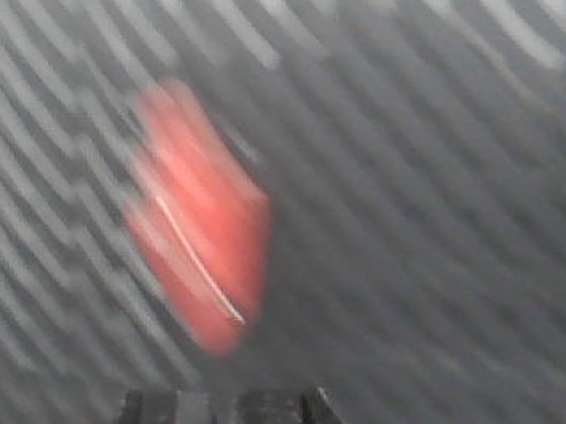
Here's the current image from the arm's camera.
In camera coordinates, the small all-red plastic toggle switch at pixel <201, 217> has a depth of 26.9cm.
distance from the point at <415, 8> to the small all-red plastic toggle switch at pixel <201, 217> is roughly 9.6cm
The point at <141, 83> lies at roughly 27.2cm from the camera.
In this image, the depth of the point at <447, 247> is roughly 26.8cm.
